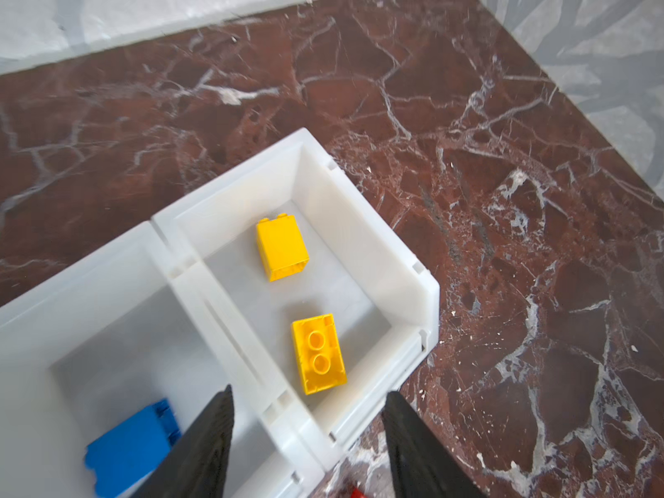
how far behind the blue lego located at (128,452), depth-wise, is point (358,298)?
approx. 9.9 centimeters
Can you tell how far point (88,76) is from the camera?
approx. 26.1 centimeters
Camera distance of point (319,136)?
approx. 30.4 centimeters
Quick sanity check: point (364,147) more than 67 centimeters out from the camera?
no
Does point (230,328) appear closer to the camera than point (491,196) in this picture?
yes
From the camera's point of view, is point (448,253) more than 22 centimeters away?
yes
Taking depth into account, what's the distance between point (358,298) and the blue lego located at (128,452)?
approx. 18.8 centimeters
Now find how far point (230,328) is from point (364,147).
approx. 23.8 centimeters
